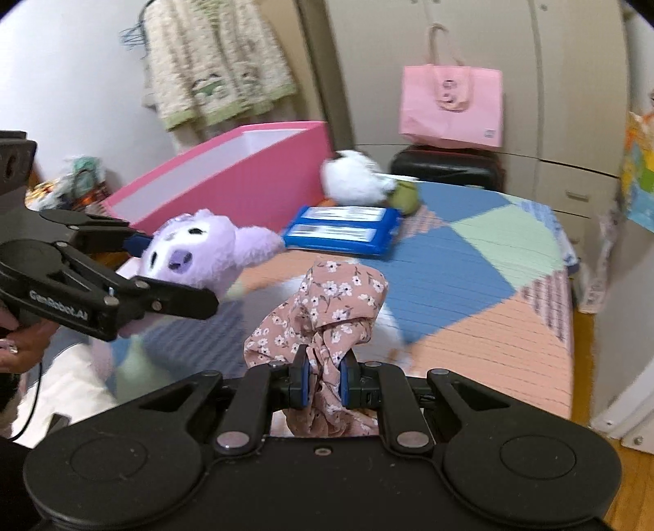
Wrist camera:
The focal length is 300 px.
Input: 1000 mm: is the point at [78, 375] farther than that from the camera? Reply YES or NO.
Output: NO.
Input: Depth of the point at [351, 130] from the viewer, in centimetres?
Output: 111.9 cm.
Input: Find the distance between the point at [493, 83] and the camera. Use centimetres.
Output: 61.8 cm.
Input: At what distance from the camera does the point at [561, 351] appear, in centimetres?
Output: 17.6 cm.
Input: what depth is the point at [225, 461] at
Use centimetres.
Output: 5.0 cm.
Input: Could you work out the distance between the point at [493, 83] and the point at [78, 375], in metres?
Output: 1.354 m.
